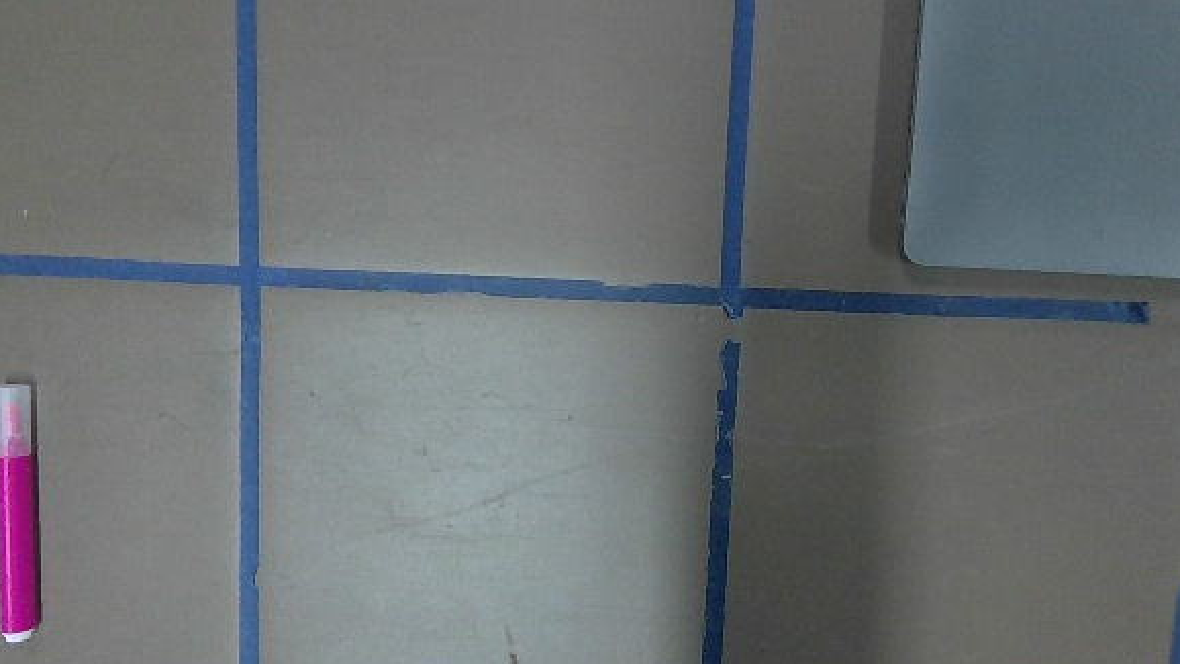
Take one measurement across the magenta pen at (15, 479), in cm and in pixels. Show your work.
Real size ≈ 13.2 cm
Edge pixels: (14, 384), (19, 640)
Size in the image = √((19 − 14)² + (640 − 384)²) = 256 px
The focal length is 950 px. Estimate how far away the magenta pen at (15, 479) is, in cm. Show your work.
Depth = focal length × real size ÷ size in the image = 950 × 13.2 ÷ 256 = 49.0 cm
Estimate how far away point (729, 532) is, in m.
0.484
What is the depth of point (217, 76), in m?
0.461
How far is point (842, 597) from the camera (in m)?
0.487
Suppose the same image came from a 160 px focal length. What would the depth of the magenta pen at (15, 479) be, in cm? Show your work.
Depth = focal length × real size ÷ size in the image = 160 × 13.2 ÷ 256 = 8.2 cm
